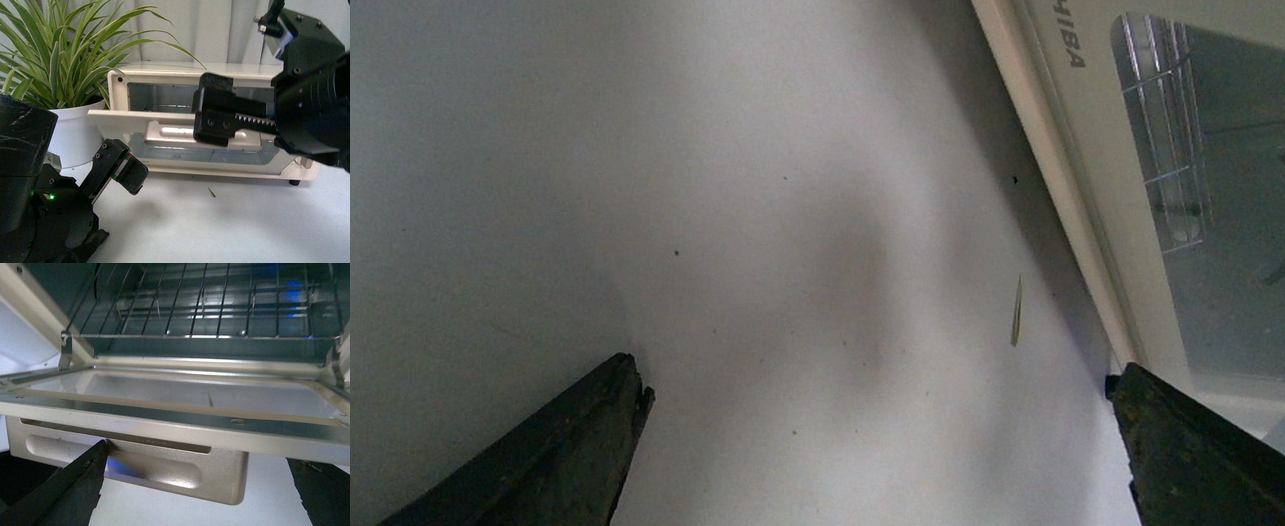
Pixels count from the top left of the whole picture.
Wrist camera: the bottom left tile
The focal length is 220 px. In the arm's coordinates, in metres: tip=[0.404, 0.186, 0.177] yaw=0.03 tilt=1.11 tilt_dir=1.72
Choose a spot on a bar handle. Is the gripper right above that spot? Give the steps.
Bar handle: pixel (137, 463)
Going straight down, the gripper lands at: (192, 445)
Error right in the image ≈ -0.024 m
Error up in the image ≈ -0.008 m
Image right, in the arm's axes = (cos(yaw), sin(yaw)) = (cos(0.03), sin(0.03)) = (1.000, 0.030)
Image up, in the arm's axes = (-sin(yaw), cos(yaw)) = (-0.030, 1.000)
Move = error right × image right + error up × image up = -0.024 × (1.000, 0.030) + (-0.008) × (-0.030, 1.000) = (-0.024, -0.009) m
New position = tip + move = (0.404, 0.186) + (-0.024, -0.009) = (0.380, 0.177) m
Length of the move = √((-0.024)² + (-0.009)²) = 0.026 m
Lined up (within 0.02 m)? 0.026 ≥ 0.02, so no
